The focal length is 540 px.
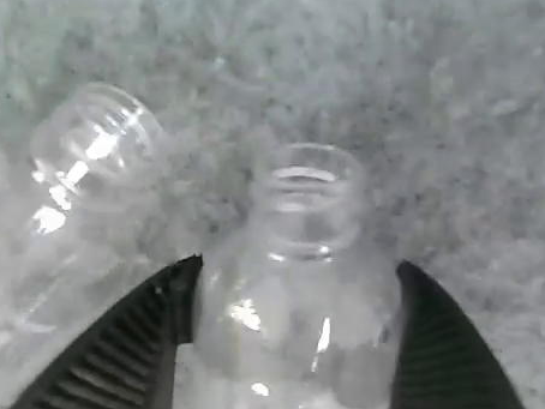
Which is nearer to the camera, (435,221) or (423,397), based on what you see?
(423,397)

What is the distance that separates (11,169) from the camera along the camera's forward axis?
0.399ft

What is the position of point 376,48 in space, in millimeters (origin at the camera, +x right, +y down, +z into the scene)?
(20, -30, 103)

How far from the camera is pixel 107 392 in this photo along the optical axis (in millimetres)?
90

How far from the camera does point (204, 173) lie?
4.66 inches

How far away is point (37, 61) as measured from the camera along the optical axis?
4.32 inches

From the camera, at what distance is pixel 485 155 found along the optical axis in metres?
0.112

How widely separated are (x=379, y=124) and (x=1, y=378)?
125mm

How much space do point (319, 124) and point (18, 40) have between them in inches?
2.47

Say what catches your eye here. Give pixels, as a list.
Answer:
- clear open bottle [298,308]

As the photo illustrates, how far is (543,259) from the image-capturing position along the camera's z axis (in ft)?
0.404

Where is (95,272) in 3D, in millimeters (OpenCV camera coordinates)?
(-43, 17, 133)

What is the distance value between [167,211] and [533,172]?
79 mm

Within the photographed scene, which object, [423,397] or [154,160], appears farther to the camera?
[154,160]

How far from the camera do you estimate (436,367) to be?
94mm

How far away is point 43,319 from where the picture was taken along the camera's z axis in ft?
0.466

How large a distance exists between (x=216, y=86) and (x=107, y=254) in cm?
5.1
